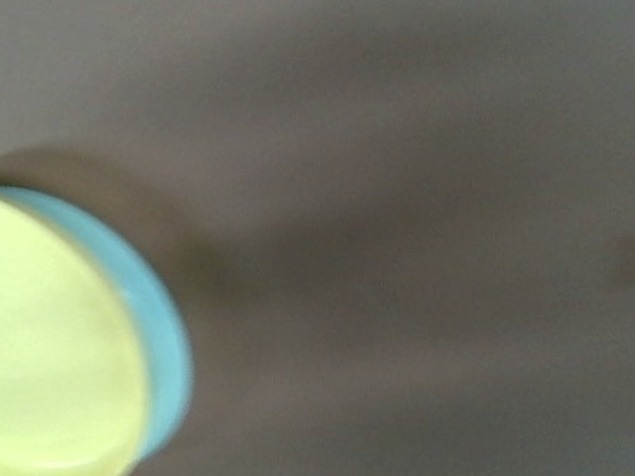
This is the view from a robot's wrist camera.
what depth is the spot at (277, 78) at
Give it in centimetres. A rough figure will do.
27 centimetres
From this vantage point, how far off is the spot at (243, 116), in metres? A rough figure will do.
0.28 metres
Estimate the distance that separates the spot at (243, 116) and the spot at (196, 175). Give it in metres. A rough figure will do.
0.04 metres
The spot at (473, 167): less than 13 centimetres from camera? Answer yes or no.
no
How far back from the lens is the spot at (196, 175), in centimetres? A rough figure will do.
30 centimetres
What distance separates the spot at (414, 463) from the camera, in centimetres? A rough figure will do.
34 centimetres
